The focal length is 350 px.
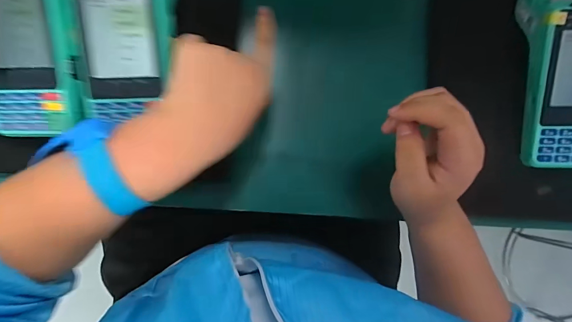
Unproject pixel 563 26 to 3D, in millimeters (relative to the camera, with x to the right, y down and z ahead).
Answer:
(243, -118, 307)

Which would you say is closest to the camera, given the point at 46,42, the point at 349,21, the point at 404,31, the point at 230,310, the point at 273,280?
the point at 230,310

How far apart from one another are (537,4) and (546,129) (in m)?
0.117

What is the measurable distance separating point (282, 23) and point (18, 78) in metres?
0.308

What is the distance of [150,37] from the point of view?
11.35 inches

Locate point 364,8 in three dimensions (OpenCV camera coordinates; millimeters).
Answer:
(94, -183, 421)

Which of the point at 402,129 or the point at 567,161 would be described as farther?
the point at 567,161

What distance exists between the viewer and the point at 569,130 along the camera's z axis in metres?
0.332

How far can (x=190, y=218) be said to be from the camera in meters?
0.483

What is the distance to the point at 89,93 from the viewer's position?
0.990 feet

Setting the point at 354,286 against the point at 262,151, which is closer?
the point at 354,286

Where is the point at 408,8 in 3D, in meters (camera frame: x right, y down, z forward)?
(0.135, -0.168, 0.386)

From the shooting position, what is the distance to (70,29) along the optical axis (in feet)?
0.945

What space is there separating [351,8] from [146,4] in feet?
0.824

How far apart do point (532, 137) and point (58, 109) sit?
430mm

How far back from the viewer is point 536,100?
32.8cm

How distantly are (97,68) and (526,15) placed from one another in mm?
401

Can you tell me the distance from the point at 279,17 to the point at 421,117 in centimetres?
30.4

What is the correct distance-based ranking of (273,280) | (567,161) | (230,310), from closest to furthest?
(230,310)
(273,280)
(567,161)

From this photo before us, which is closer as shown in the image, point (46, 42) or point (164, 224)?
point (46, 42)

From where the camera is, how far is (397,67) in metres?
0.396

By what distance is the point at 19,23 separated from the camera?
0.281m

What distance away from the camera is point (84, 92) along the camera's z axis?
300 mm
